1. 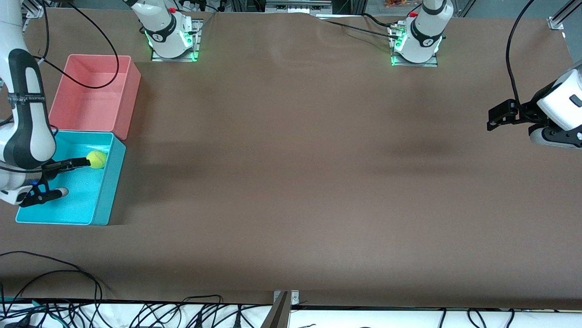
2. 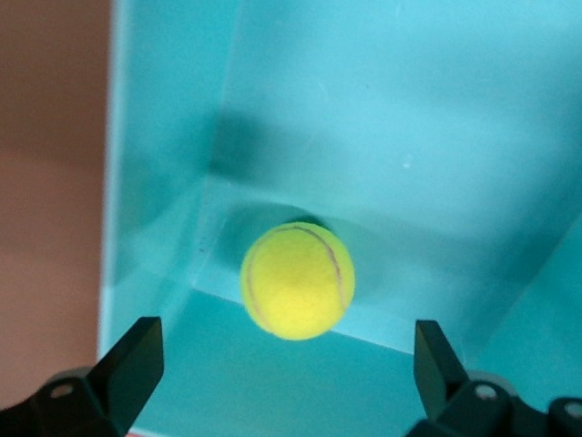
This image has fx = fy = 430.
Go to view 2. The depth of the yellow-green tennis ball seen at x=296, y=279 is 228 mm.
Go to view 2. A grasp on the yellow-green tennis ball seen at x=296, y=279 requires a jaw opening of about 64 mm.
